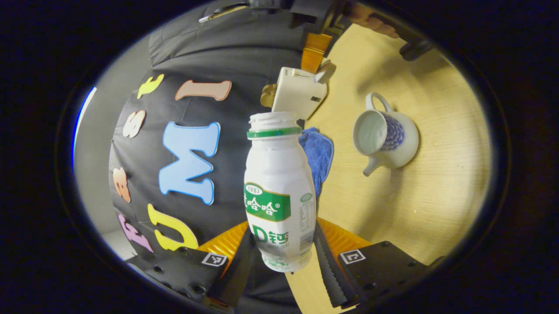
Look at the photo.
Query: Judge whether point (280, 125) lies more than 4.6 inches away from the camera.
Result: no
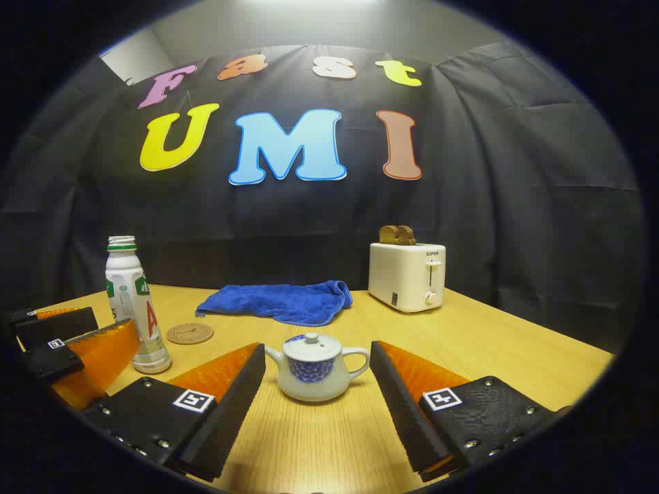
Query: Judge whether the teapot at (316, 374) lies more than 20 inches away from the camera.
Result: no
